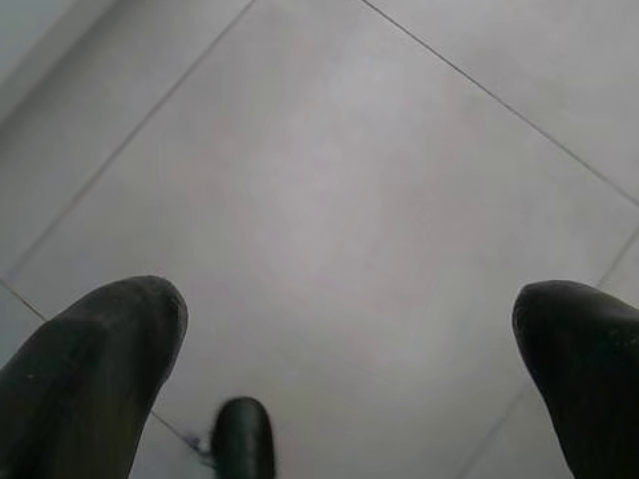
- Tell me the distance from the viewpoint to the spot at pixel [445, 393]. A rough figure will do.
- about 63 cm
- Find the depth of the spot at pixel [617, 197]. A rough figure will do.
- about 67 cm
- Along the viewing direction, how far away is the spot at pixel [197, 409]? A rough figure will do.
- about 62 cm
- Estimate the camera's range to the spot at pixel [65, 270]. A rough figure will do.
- about 65 cm
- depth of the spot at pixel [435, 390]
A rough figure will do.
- about 63 cm
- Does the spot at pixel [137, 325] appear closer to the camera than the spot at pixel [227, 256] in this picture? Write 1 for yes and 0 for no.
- 1
